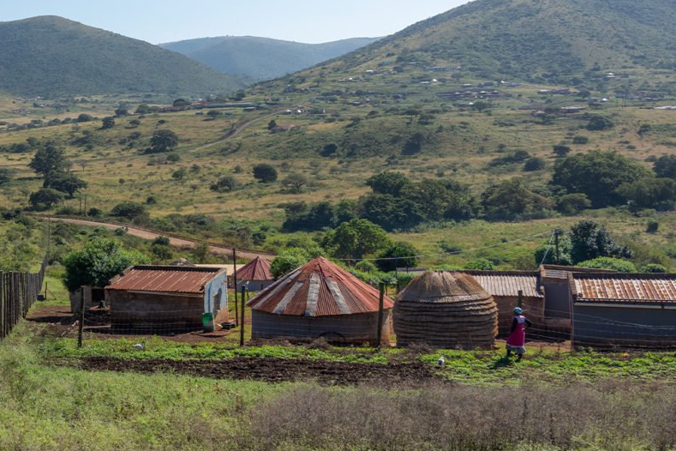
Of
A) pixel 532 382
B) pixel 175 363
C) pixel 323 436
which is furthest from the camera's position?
pixel 175 363

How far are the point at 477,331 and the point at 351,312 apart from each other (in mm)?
3465

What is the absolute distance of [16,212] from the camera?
6008cm

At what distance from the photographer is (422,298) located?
22.9 meters

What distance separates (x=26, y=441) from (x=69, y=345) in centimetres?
1252

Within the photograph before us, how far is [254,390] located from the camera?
571 inches

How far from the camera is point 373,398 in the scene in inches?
506

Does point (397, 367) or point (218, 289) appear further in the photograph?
point (218, 289)

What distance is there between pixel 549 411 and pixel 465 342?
35.3 ft

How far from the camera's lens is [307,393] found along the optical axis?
1313cm

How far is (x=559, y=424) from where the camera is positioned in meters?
11.4

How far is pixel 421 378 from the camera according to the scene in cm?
1697

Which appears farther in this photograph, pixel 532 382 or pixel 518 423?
pixel 532 382

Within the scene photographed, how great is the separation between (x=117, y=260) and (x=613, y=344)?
1790 cm

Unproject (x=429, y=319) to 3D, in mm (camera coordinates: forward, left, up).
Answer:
(22651, -2444, -2519)

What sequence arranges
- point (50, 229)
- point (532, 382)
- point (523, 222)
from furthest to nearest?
point (523, 222), point (50, 229), point (532, 382)

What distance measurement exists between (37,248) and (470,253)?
86.4ft

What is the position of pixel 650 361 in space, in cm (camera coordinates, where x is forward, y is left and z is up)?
(1963, -712, -311)

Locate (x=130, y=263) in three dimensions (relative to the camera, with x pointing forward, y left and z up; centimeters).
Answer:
(3202, 801, -147)

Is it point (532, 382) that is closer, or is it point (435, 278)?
point (532, 382)

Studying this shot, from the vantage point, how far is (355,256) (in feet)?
164

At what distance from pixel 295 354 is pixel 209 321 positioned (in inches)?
265

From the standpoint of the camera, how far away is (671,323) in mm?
23226
